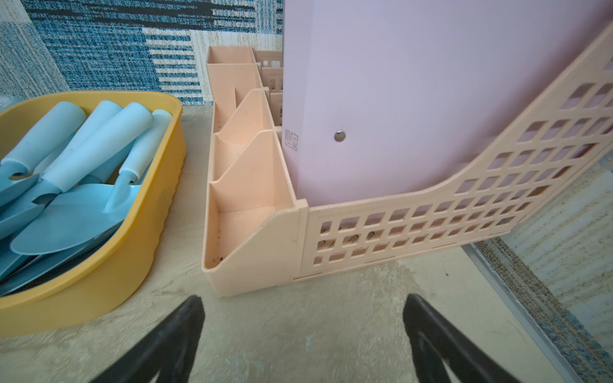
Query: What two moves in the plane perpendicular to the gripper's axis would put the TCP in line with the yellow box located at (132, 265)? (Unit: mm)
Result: You'd move 126 mm to the left and 28 mm down.
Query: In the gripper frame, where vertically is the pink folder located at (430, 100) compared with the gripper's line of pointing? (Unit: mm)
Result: About 74 mm up.
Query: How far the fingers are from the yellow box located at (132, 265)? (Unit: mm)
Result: 140 mm in a straight line.
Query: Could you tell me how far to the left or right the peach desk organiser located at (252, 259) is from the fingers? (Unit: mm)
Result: 36 mm to the left, approximately.
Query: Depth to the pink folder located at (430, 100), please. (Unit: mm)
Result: Estimated at 144 mm.
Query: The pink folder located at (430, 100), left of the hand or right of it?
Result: Right, no doubt.
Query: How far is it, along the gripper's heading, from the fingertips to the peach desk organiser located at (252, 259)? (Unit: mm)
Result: Around 50 mm forward.
